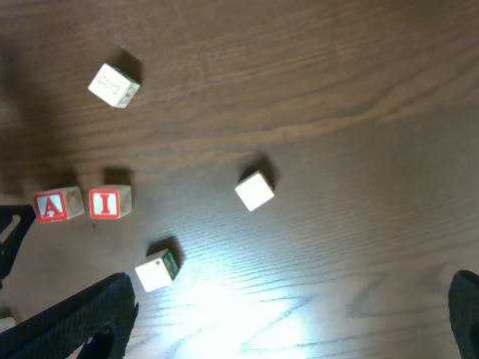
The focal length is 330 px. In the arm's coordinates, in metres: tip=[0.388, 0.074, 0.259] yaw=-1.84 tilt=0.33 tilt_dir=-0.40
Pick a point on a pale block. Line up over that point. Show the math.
Pale block: pixel (254, 190)
Where the gripper would land: (276, 186)
Error right in the picture ≈ -0.023 m
Error up in the picture ≈ -0.001 m
Picture right, in the arm's axes = (cos(yaw), sin(yaw)) = (cos(-1.84), sin(-1.84)) = (-0.266, -0.964)
Picture up, in the arm's axes = (-sin(yaw), cos(yaw)) = (0.964, -0.266)
Move = error right × picture right + error up × picture up = -0.023 × (-0.266, -0.964) + (-0.001) × (0.964, -0.266) = (0.005, 0.022) m
New position = tip + move = (0.388, 0.074) + (0.005, 0.022) = (0.393, 0.096) m
Distance to move = √(0.005² + 0.022²) = 0.023 m
Already lined up (within 0.02 m)? 0.023 ≥ 0.02, so no
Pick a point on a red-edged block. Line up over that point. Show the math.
Red-edged block: pixel (111, 197)
Where the gripper would land: (276, 186)
Error right in the picture ≈ -0.168 m
Error up in the picture ≈ -0.009 m
Picture right, in the arm's axes = (cos(yaw), sin(yaw)) = (cos(-1.84), sin(-1.84)) = (-0.266, -0.964)
Picture up, in the arm's axes = (-sin(yaw), cos(yaw)) = (0.964, -0.266)
Move = error right × picture right + error up × picture up = -0.168 × (-0.266, -0.964) + (-0.009) × (0.964, -0.266) = (0.036, 0.164) m
New position = tip + move = (0.388, 0.074) + (0.036, 0.164) = (0.424, 0.238) m
Distance to move = √(0.036² + 0.164²) = 0.168 m
Already lined up (within 0.02 m)? 0.168 ≥ 0.02, so no
